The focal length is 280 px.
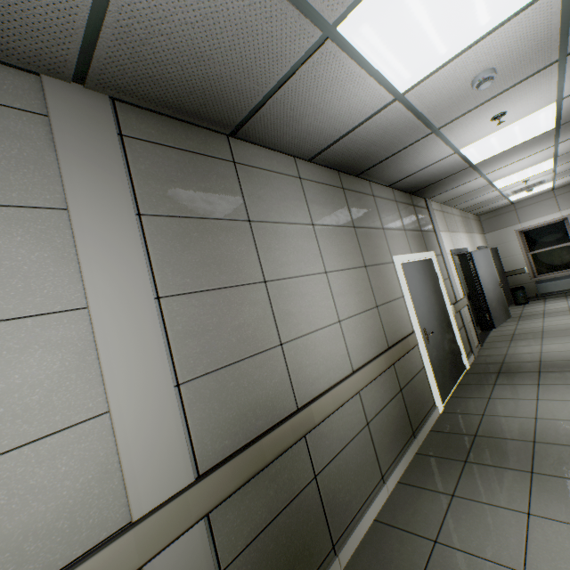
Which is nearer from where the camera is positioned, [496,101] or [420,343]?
[496,101]

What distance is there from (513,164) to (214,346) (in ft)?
19.8

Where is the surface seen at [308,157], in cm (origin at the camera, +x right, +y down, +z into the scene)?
(24, -130, 289)

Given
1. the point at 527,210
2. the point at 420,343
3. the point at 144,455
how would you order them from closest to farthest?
the point at 144,455
the point at 420,343
the point at 527,210

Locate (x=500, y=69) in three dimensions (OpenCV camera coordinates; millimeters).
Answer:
(1745, -1738, 2303)

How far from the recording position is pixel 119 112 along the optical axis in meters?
1.68

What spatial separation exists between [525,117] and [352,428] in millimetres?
3968

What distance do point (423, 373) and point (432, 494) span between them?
1.57 meters

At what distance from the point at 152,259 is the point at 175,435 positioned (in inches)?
36.8

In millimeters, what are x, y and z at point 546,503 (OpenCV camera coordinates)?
(1926, 1611, 2100)

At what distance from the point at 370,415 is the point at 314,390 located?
0.84m

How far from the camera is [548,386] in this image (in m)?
3.74

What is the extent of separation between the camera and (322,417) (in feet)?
7.16

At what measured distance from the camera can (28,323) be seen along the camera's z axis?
1.18 m

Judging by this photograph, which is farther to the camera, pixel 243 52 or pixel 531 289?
pixel 531 289

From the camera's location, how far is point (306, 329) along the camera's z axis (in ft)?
7.78

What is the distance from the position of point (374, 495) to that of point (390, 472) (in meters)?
0.34

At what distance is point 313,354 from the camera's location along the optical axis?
2359 millimetres

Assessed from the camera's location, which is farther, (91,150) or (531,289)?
(531,289)

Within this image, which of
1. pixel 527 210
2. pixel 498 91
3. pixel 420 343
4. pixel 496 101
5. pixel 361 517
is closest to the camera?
pixel 361 517

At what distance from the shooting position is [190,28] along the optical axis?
1.37 meters

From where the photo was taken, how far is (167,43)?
141cm

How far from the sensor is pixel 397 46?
180 cm
